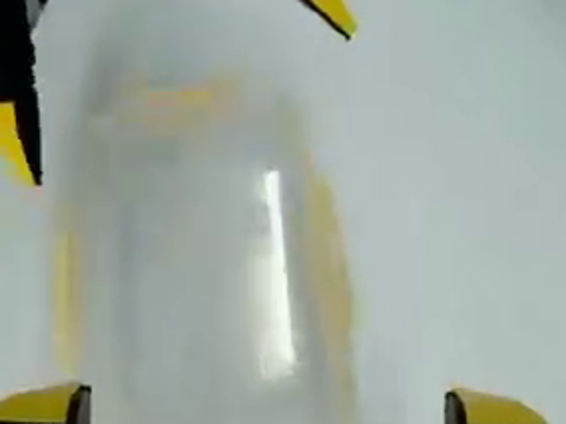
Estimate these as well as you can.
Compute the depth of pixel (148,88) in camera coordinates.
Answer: 29.0 centimeters
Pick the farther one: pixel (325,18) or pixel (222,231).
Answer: pixel (222,231)
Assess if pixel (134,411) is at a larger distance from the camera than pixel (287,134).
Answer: no
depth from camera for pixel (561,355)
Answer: 20.4 centimeters
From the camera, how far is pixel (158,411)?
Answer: 19.6 centimeters
